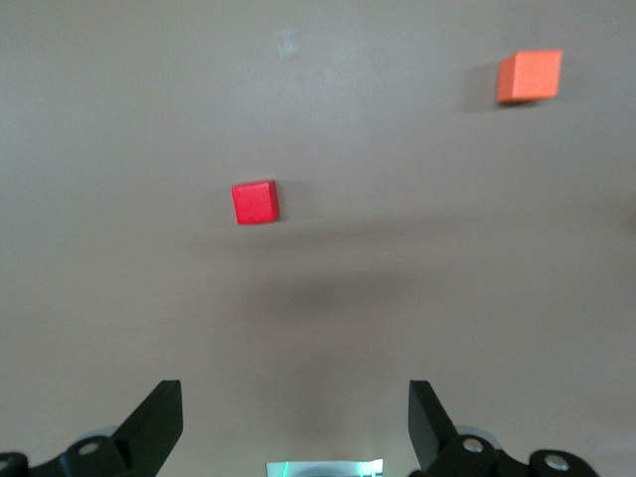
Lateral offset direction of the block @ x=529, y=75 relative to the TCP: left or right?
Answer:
Relative to the end effector, the block @ x=529, y=75 falls on the right.
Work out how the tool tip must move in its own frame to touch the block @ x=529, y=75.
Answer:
The TCP reaches the block @ x=529, y=75 after a tool-frame translation of 248 millimeters right, 230 millimeters up and 295 millimeters forward.
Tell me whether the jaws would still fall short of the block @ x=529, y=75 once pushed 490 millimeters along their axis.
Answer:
no
